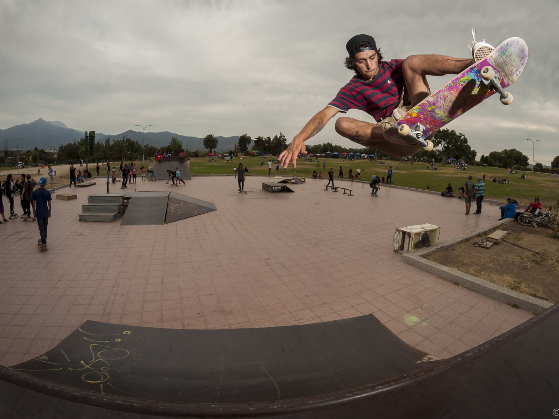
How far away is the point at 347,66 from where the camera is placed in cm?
292

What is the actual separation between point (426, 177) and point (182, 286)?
32085 mm

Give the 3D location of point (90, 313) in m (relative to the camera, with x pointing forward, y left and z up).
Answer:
(5.04, 3.00, -1.67)

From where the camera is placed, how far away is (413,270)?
6.63 meters

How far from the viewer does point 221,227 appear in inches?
427

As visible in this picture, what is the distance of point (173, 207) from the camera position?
40.7 feet

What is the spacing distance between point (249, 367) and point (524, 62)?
12.4 ft

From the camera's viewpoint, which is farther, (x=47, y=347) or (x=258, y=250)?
(x=258, y=250)

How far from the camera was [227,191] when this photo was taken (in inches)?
828

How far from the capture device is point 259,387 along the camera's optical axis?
2.28 meters

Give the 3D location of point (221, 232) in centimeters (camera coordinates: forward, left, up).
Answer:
(1019, 190, -78)

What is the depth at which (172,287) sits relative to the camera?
19.7ft

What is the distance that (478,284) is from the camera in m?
5.48

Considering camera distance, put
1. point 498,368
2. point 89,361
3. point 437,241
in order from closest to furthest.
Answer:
1. point 498,368
2. point 89,361
3. point 437,241

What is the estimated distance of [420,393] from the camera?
151cm

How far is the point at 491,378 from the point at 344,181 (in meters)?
27.8

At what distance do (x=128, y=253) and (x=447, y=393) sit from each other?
26.8ft

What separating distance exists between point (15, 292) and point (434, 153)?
8.07m

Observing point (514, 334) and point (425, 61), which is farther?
point (425, 61)

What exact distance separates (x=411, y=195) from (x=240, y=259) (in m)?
16.2

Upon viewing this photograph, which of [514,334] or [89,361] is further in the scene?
[89,361]

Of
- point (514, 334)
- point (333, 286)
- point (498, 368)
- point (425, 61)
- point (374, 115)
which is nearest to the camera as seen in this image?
point (498, 368)

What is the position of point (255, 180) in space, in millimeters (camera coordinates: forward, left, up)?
(29116, 2231, 2872)
